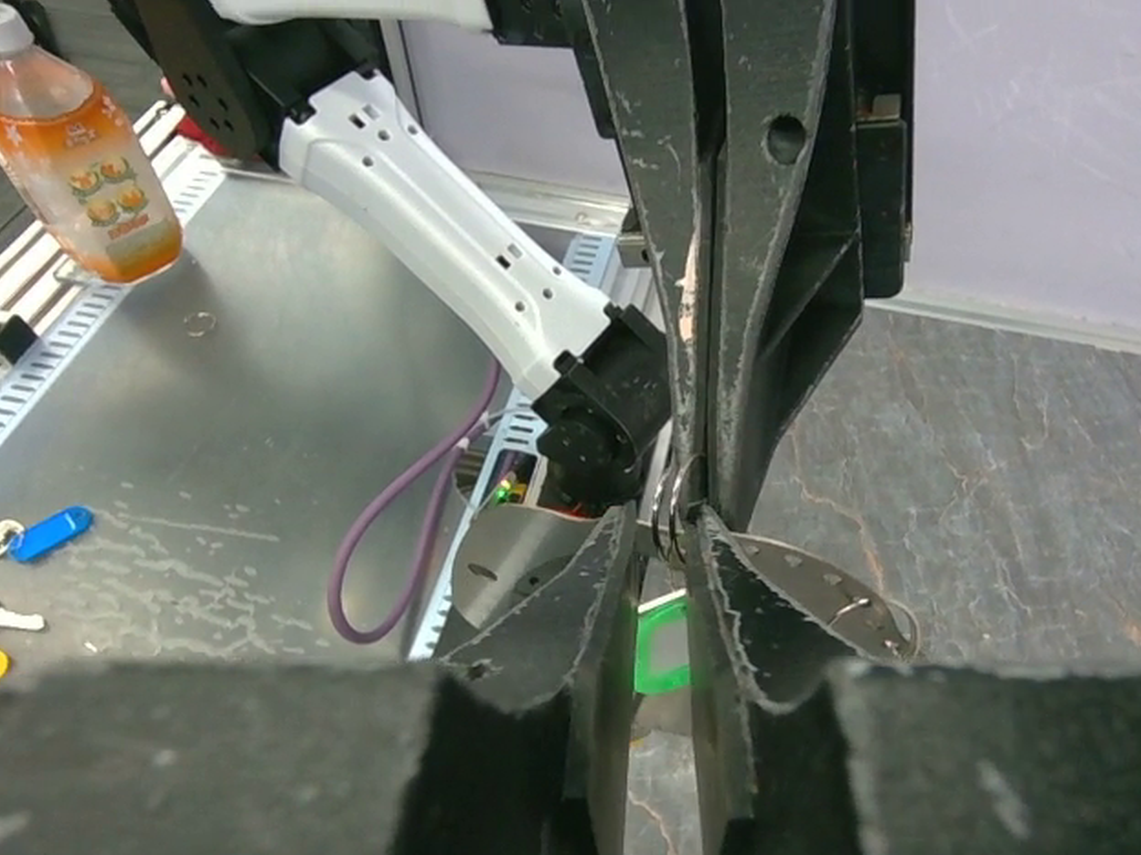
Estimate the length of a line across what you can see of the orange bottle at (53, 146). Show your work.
Actual size ≈ 8.9 cm
Edge pixels: (8, 177), (116, 105)
Size in pixels = sqrt((116 - 8)^2 + (177 - 105)^2) = 130 px
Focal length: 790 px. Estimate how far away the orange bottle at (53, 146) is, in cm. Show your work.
Depth = focal length * actual size / size in pixels = 790 * 8.9 / 130 = 54.1 cm
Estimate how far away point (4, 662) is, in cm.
46.6
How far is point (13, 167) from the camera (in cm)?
54.8
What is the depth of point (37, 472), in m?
0.544
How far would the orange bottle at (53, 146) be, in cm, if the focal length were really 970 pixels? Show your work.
Depth = focal length * actual size / size in pixels = 970 * 8.9 / 130 = 66.4 cm
